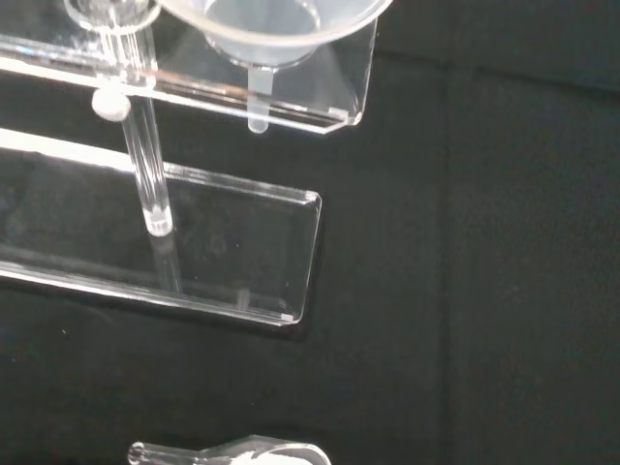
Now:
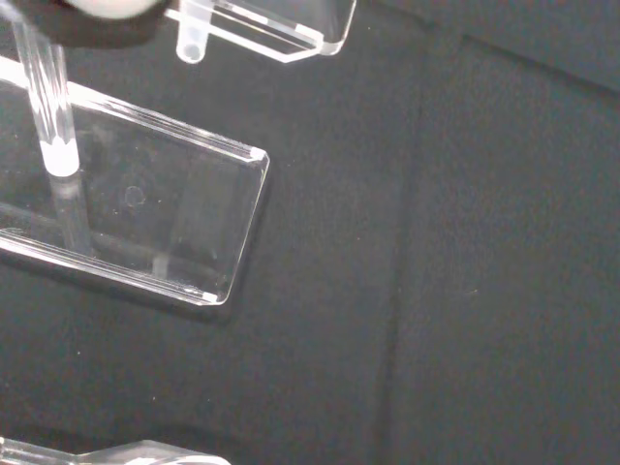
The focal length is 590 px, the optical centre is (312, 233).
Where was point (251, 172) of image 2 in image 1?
[308, 212]
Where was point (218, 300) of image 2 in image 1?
[294, 319]
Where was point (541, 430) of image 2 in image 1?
[591, 404]
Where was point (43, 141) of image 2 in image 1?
[145, 210]
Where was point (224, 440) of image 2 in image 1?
[313, 433]
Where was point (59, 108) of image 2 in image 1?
[157, 182]
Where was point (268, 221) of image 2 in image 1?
[327, 249]
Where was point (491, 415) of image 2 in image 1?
[543, 394]
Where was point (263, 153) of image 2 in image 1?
[316, 194]
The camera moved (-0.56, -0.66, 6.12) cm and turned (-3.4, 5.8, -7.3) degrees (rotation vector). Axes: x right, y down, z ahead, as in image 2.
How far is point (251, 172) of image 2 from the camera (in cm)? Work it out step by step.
Match in image 1: (308, 212)
Lens distortion: small
Without the rotation = (308, 212) rotated by (3.4, -5.8, 7.3) degrees = (253, 173)
Shift in x = 253 - 251 = 2 px, too small to triangulate
Depth ≈ 33.7 cm
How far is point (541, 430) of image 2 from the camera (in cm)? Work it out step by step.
Match in image 1: (591, 404)
Lens distortion: small
Without the rotation = (591, 404) rotated by (3.4, -5.8, 7.3) degrees = (497, 389)
Shift in x = 497 - 541 = -44 px
Pixels from centre = 497 - 312 = 185 px
Depth = (focal length · move right - pixels from centre · move ahead) / shift = (590 · (-0.56) - 185 · 6.12) / (-44) = (-330.4 - 1132.2) / (-44) = -1462.6 / (-44) = 33.2 cm
